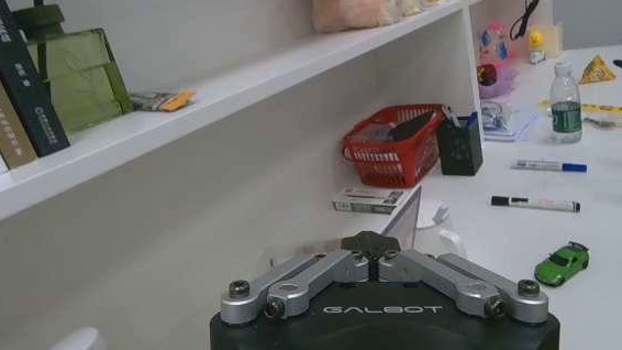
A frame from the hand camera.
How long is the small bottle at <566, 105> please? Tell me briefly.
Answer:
around 175 mm
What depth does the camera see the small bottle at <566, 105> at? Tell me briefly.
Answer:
I'd say 919 mm.
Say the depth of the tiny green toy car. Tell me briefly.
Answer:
575 mm.
